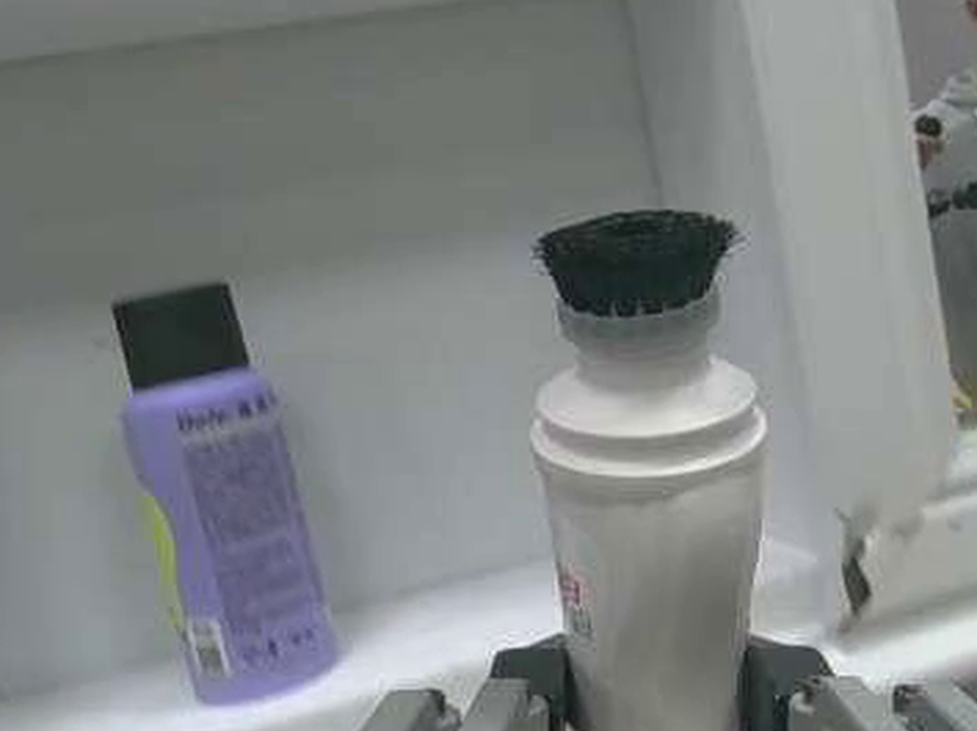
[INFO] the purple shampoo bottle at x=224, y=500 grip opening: 3.8 cm.
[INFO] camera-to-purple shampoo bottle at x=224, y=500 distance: 30.4 cm.
